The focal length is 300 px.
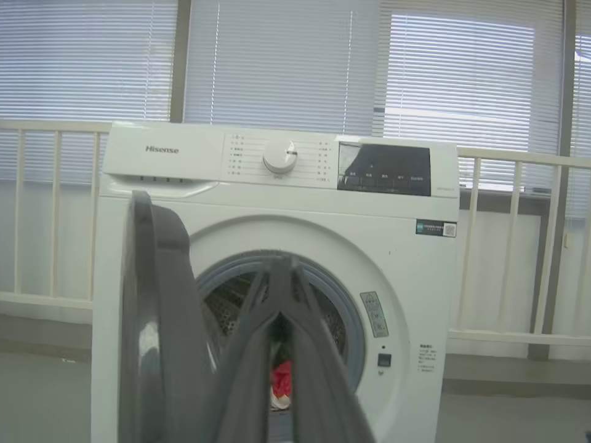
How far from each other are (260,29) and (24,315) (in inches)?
65.88

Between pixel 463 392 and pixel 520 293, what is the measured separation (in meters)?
0.513

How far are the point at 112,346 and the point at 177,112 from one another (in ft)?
3.707

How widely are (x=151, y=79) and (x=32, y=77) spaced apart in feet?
1.873

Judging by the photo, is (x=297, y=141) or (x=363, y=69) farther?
(x=363, y=69)

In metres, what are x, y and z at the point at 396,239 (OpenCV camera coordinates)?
(0.150, 0.028, 0.452)

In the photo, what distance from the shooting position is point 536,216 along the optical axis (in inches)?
53.16

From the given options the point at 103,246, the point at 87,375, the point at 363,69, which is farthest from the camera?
the point at 363,69

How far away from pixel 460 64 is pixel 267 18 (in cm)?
87.9

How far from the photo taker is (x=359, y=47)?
134.2 cm

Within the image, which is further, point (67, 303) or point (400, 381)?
point (67, 303)

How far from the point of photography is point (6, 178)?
1.218 m

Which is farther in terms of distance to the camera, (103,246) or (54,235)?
(54,235)

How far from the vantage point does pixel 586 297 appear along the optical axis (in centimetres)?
130.1

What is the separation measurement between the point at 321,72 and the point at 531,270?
1.280 meters

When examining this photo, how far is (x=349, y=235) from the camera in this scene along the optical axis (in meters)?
0.448

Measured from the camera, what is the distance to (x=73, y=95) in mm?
1309

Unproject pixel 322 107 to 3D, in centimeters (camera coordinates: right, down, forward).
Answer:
(11.7, -49.4, 134.0)

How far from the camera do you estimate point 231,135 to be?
0.468 metres

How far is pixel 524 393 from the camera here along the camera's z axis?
1236 mm

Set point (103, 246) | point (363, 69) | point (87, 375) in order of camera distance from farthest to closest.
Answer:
1. point (363, 69)
2. point (87, 375)
3. point (103, 246)

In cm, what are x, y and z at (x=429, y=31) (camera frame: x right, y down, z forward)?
(59.5, -84.7, 137.6)

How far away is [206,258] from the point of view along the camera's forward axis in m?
0.465
